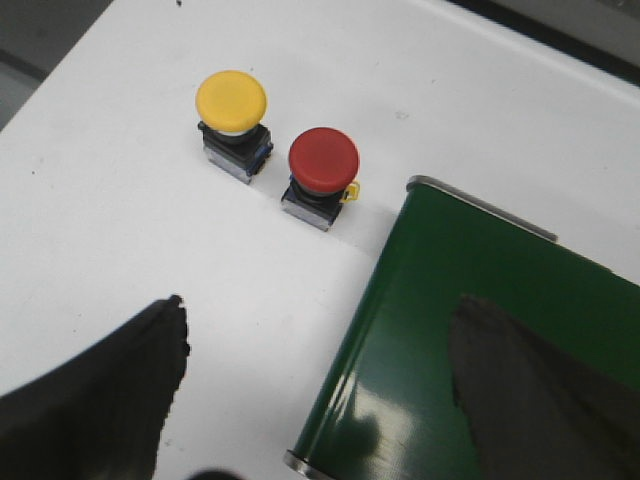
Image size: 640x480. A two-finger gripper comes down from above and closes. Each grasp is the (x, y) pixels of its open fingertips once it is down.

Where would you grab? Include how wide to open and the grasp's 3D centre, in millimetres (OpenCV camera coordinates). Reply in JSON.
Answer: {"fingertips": [[268, 169], [369, 192]], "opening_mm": 61, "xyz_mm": [-1, -23, 293]}

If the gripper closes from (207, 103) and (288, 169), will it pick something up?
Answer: No

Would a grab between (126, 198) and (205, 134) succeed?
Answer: No

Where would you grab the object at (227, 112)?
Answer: [[183, 131], [285, 121]]

